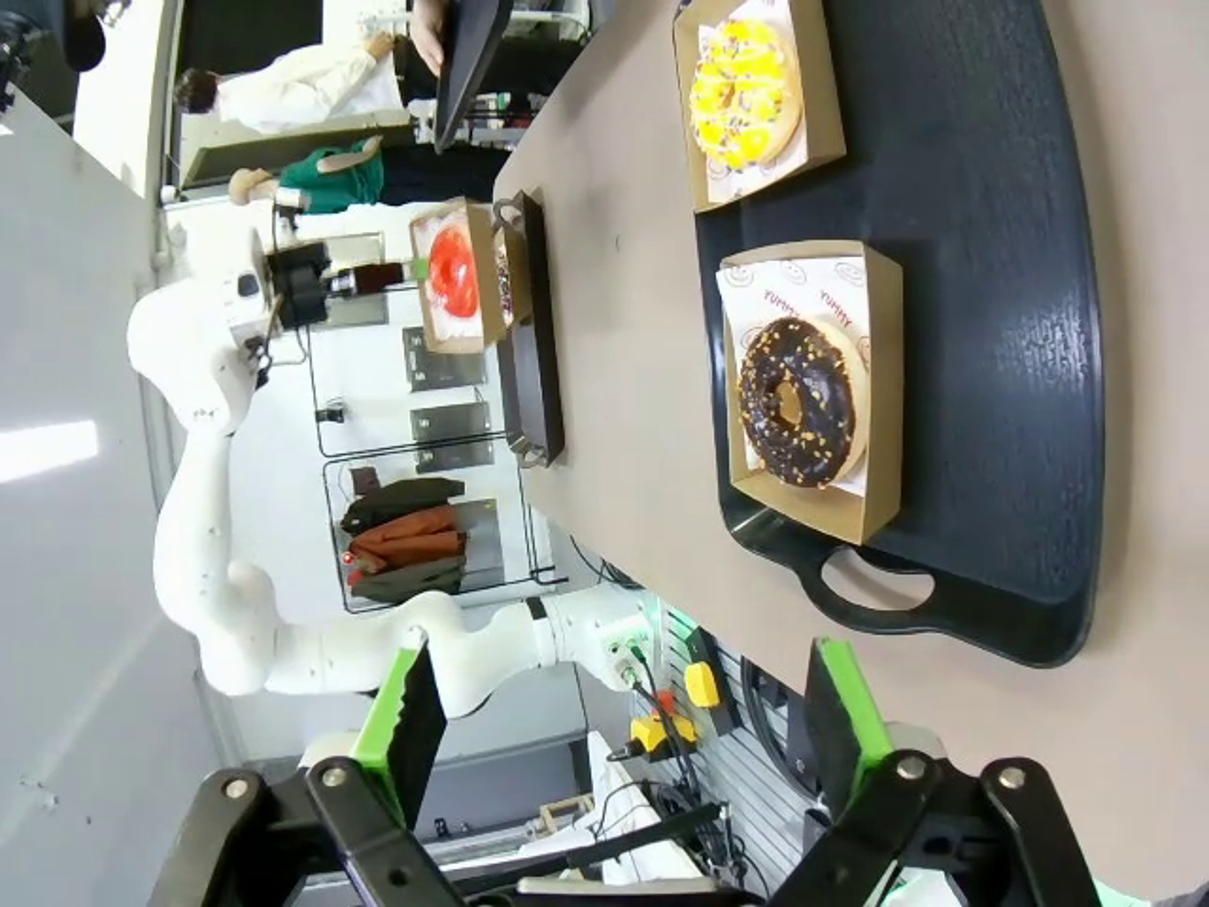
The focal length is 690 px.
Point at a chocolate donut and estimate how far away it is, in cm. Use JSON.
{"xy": [796, 359], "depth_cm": 34.4}
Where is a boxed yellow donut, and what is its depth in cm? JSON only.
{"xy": [752, 61], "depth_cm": 32.6}
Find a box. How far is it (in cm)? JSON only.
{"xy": [845, 514], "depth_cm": 33.2}
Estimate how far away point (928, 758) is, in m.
0.09
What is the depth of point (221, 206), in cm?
384.0
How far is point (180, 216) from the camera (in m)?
3.75
